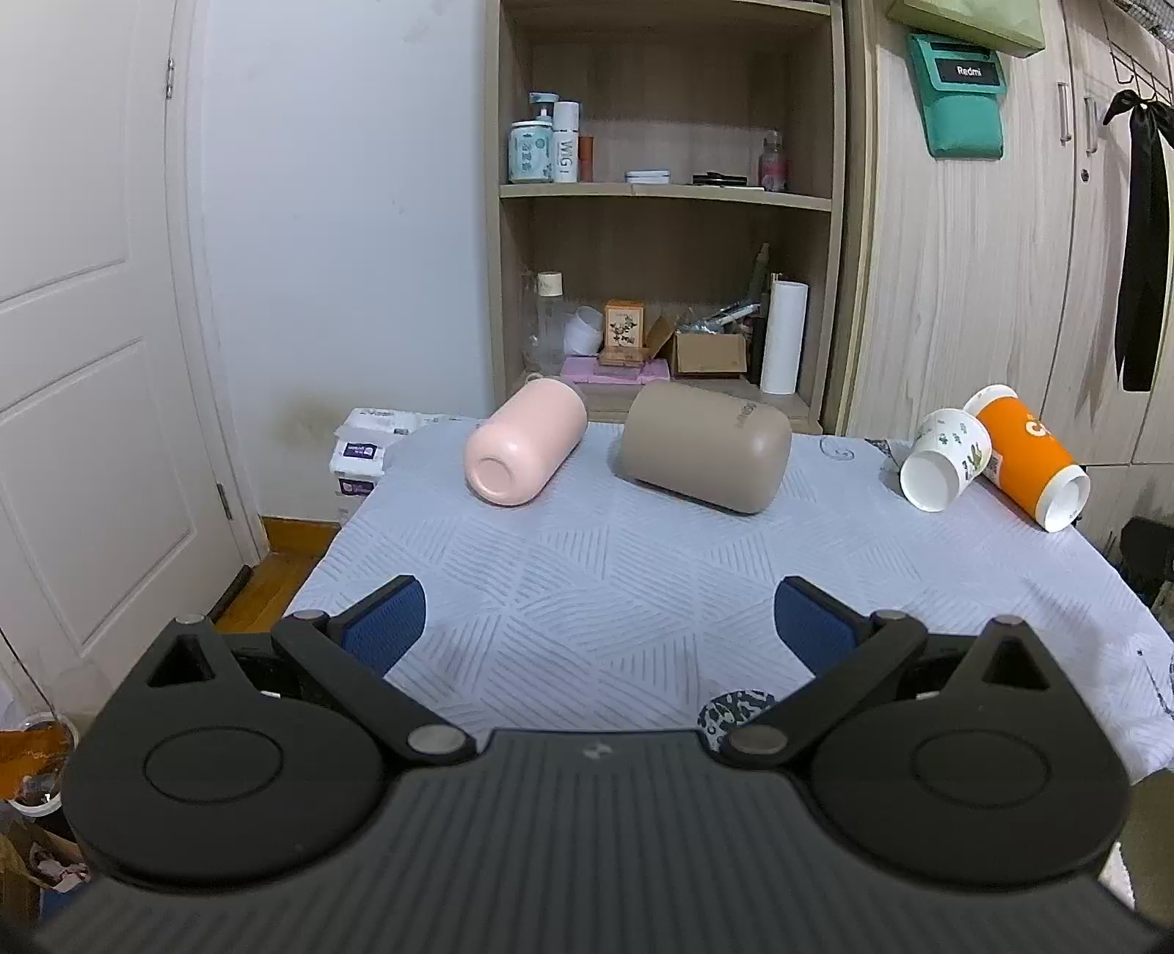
<question>To keep a napkin apart from the orange paper cup seen at x=1032, y=456, which side of the photo, right or left, should it be placed on?</question>
<answer>left</answer>
<question>If the large taupe cup seen at x=701, y=456 were nudged slightly to the left from the camera's view, would the large taupe cup seen at x=701, y=456 and the white floral paper cup seen at x=945, y=459 end up further apart or closer together?</question>
<answer>further apart</answer>
<question>Which side of the large taupe cup seen at x=701, y=456 would I tap, left or right as seen in the image, to move it closer to the white floral paper cup seen at x=945, y=459?</question>
<answer>left</answer>
